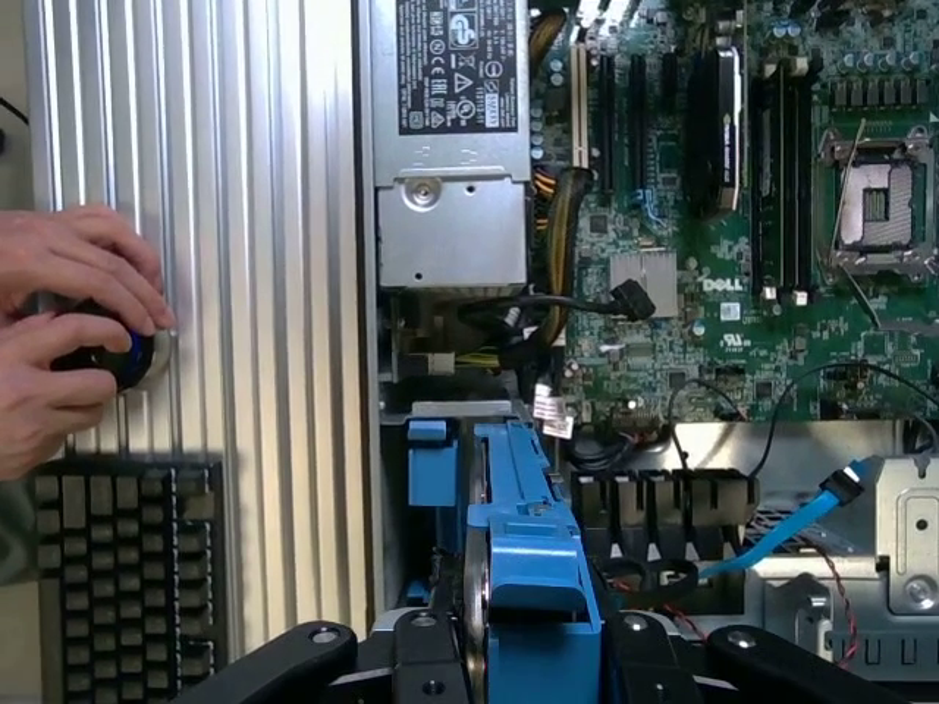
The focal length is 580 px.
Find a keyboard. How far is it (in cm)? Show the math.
Pixel: (128, 550)
Opposite edges: (40, 582), (223, 576)
Span in the image = sqrt((223 - 40)^2 + (582 - 576)^2) = 183 px
True span ≈ 12.4 cm
Depth = focal length * true span / span in the image = 580 * 12.4 / 183 = 39.3 cm
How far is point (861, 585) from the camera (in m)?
0.311
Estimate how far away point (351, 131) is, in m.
0.414
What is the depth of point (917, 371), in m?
0.385
